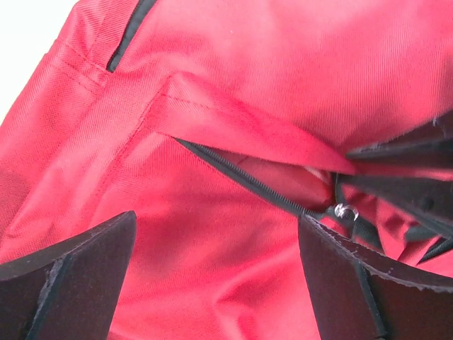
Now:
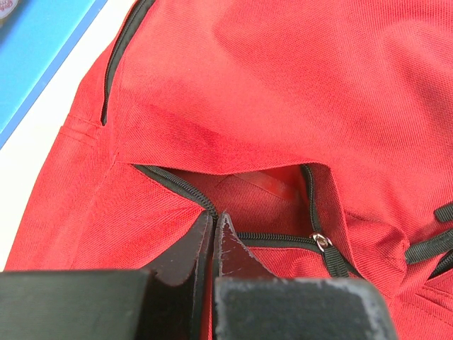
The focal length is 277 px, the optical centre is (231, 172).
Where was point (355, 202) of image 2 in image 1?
hidden
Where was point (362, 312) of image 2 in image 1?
on the gripper
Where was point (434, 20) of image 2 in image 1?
out of view
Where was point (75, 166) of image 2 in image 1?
[65, 111]
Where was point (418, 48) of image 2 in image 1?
out of view
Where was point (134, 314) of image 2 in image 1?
on the gripper
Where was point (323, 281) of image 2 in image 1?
on the gripper
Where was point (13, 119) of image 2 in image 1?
out of view
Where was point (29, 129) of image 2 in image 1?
out of view
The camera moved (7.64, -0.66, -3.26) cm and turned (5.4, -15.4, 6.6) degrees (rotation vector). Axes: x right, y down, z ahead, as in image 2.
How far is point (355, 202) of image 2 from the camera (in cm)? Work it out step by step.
Match in image 1: hidden, so can't triangulate
Estimated depth ≈ 20.9 cm
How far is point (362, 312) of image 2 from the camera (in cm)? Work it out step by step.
Match in image 1: it moves with the camera, so can't triangulate
Estimated depth ≈ 3.1 cm
